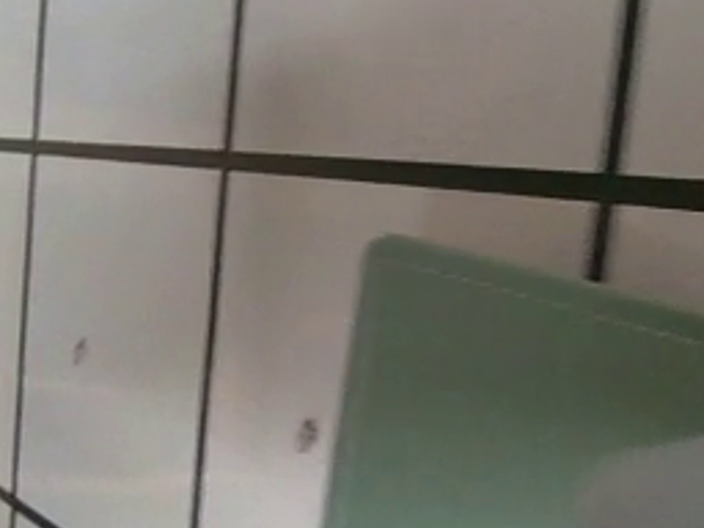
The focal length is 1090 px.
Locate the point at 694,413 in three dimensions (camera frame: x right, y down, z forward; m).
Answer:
(0.044, 0.019, 0.135)

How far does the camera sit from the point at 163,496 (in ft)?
0.80

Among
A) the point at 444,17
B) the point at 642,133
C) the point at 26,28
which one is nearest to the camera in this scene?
the point at 642,133

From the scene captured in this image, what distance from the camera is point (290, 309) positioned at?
207mm

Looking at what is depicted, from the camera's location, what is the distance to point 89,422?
0.28 meters

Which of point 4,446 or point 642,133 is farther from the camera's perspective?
point 4,446

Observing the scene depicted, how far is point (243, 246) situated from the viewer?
221 mm

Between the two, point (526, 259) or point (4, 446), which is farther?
point (4, 446)

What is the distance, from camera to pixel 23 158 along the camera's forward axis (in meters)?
0.31

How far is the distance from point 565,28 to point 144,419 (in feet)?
0.46

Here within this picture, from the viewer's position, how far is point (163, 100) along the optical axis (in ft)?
0.82

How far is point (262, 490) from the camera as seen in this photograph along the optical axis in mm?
212

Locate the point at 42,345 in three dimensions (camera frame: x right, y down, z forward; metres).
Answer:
(-0.084, 0.023, 0.299)

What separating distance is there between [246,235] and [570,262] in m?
0.09

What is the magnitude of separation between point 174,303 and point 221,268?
0.068 feet

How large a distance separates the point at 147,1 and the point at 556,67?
129mm

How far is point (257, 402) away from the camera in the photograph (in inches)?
8.48

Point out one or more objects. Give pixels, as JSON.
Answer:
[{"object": "card holder", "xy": [477, 526]}]
